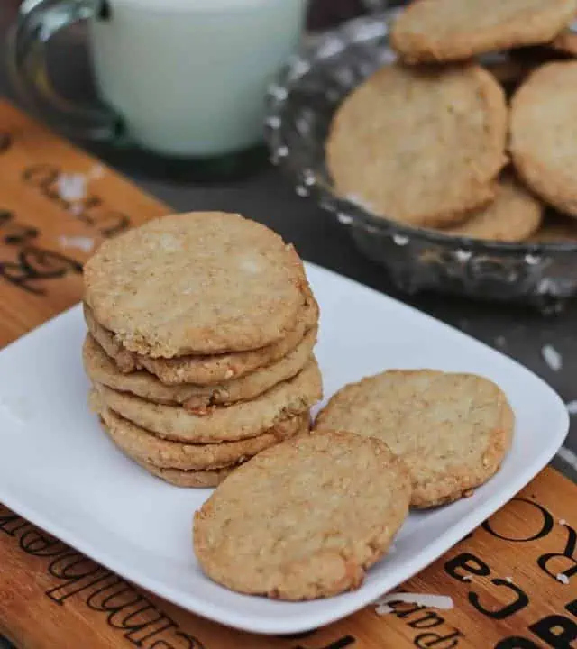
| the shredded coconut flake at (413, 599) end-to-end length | 2.1 centimeters |
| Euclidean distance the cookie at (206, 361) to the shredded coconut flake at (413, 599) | 8.6 centimeters |
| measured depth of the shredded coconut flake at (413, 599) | 48.1 centimeters |
